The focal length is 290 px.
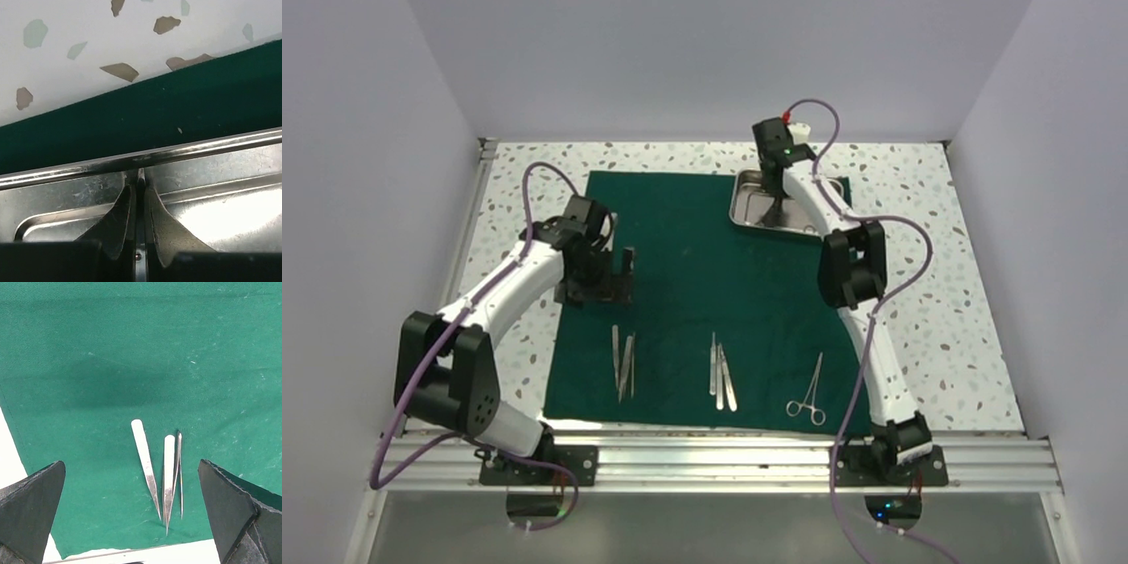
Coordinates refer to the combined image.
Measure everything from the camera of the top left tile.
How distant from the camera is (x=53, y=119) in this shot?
0.485ft

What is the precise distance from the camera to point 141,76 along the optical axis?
0.147 m

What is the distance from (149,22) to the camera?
144mm

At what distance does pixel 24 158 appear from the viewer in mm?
150

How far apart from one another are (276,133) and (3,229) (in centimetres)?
15.1

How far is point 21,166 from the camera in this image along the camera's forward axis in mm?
150

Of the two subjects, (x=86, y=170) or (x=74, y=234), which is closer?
(x=86, y=170)

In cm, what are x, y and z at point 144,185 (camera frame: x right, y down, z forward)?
(0.2, 2.2, 14.6)

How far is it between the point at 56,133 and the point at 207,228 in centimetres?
9.6

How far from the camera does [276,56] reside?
14.6 centimetres

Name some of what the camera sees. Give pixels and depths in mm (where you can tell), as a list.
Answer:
- tray [248, 213]: 157 mm
- thin instrument [137, 261]

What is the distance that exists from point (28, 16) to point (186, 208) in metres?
0.125

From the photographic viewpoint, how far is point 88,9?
0.469ft

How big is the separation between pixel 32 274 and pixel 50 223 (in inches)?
5.31

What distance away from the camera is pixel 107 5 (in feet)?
0.469

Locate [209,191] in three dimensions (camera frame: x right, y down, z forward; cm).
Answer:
(3.7, 2.7, 15.5)
